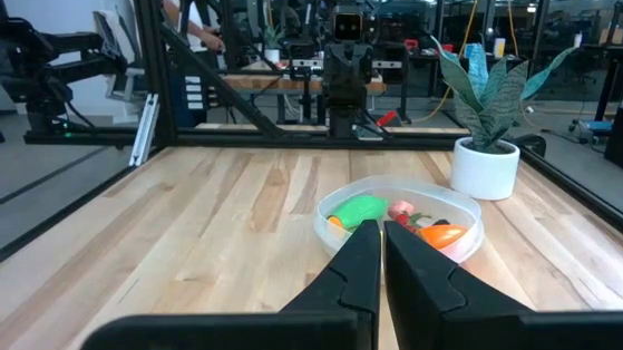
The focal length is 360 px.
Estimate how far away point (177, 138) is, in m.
0.740
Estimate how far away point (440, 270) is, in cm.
7.4
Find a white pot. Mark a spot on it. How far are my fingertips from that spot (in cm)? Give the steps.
Where the fingertips would meet: pixel (390, 235), depth ≈ 10.9 cm
White pot: pixel (484, 173), depth ≈ 53.8 cm
Ahead = object depth - fingertip depth = 53.8 - 10.9 = 42.9 cm
Right of the fingertips ≈ 18.1 cm
Down from the fingertips ≈ -1.8 cm
Total distance = √(ahead² + right² + down²) = √(42.9² + 18.1² + (-1.8)²) = 46.6 cm
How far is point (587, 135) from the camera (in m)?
3.513
